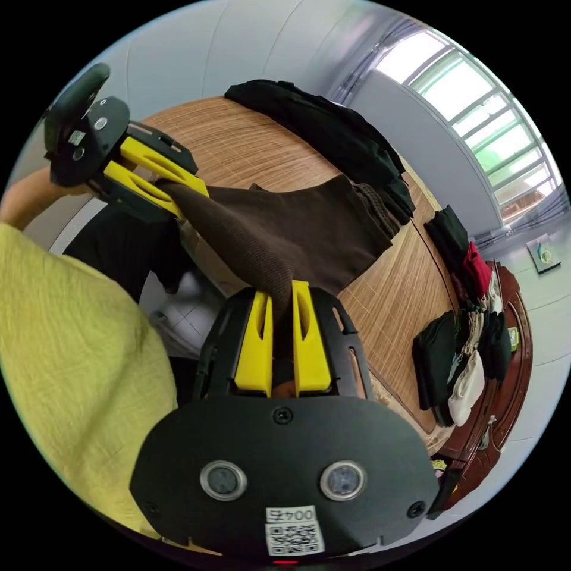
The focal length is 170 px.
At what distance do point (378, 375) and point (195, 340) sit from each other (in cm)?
83.4

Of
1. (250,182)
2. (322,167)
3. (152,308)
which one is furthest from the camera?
(152,308)

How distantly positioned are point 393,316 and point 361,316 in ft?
0.503

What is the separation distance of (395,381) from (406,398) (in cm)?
12.5

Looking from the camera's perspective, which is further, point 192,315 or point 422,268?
point 192,315

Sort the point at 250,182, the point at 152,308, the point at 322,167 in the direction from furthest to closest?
the point at 152,308, the point at 322,167, the point at 250,182

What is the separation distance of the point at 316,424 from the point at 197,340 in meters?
0.897

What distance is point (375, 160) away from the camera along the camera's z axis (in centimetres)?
48.9

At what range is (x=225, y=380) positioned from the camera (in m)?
0.059

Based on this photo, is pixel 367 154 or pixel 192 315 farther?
pixel 192 315

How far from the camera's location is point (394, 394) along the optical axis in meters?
0.411

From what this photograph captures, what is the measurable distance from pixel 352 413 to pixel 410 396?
0.695 meters

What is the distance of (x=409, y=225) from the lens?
64.2 centimetres

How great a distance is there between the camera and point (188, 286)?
81.4cm

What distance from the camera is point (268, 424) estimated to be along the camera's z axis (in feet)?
0.138

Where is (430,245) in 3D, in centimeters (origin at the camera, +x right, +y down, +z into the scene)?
(80.8, -24.7, 69.2)

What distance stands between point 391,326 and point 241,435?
54.2 centimetres

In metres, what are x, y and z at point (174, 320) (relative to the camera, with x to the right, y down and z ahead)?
(-0.599, 0.160, 0.750)

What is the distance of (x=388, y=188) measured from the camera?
0.557 m

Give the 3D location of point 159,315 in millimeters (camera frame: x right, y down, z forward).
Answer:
(-685, 135, 721)

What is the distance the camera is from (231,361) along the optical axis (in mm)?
67

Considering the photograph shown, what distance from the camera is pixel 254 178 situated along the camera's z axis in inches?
15.50
